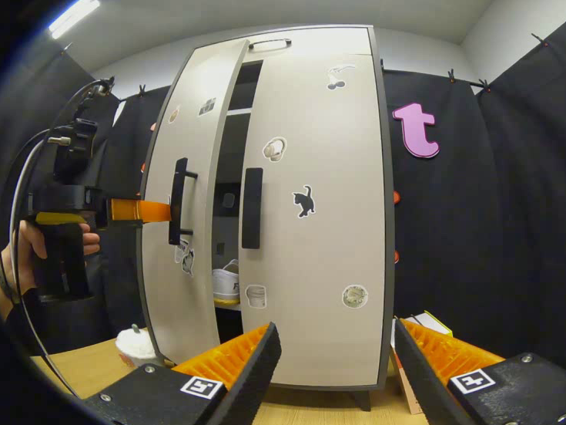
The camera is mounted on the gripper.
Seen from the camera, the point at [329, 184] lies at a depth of 42.2 centimeters.
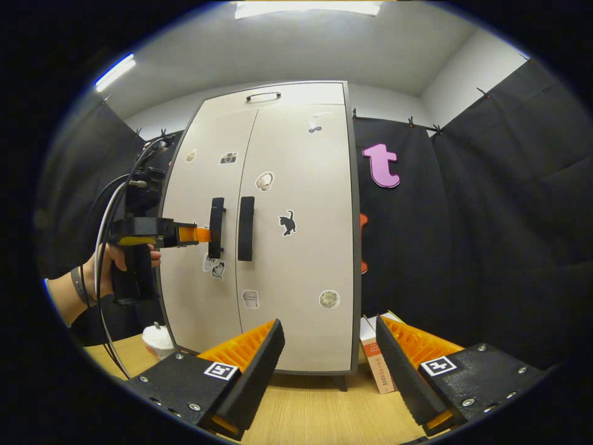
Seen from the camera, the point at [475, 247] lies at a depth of 63.1 centimeters.
